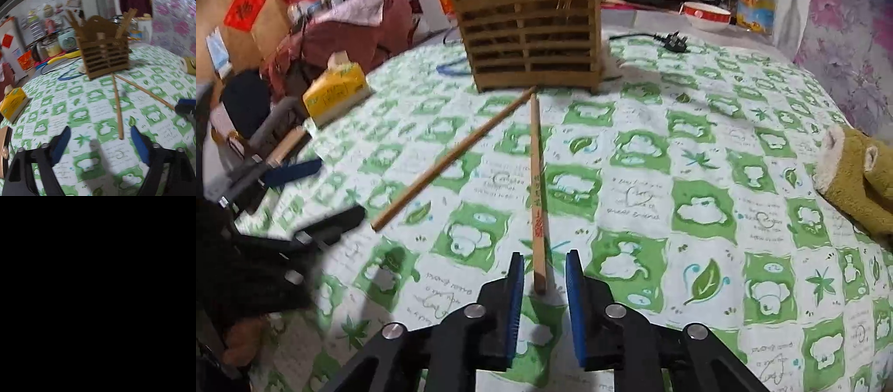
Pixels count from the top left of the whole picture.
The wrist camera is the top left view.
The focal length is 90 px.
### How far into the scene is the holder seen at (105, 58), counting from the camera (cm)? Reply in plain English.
In this image, the depth of the holder seen at (105, 58) is roughly 25.2 centimetres.

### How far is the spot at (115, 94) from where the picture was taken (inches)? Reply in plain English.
The spot at (115, 94) appears at a camera distance of 8.3 inches.

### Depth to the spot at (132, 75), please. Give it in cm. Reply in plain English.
The estimated depth of the spot at (132, 75) from the camera is 26.2 centimetres.

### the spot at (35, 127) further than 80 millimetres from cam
Yes.

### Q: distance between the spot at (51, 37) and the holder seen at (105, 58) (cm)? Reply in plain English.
distance from the spot at (51, 37) to the holder seen at (105, 58) is roughly 200.5 centimetres

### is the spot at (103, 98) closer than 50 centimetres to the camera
Yes.

